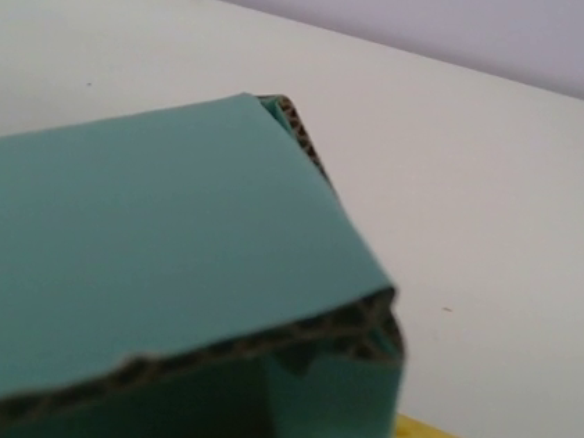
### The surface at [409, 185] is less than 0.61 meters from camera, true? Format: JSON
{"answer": true}

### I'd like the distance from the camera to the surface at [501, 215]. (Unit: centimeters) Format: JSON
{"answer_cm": 37.0}

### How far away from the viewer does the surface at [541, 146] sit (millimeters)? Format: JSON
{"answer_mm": 434}

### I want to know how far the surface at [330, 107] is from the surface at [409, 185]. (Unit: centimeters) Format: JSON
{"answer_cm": 7.6}

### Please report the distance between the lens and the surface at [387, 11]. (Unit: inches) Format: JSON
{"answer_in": 16.8}

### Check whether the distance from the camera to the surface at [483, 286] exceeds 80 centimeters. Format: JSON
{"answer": false}

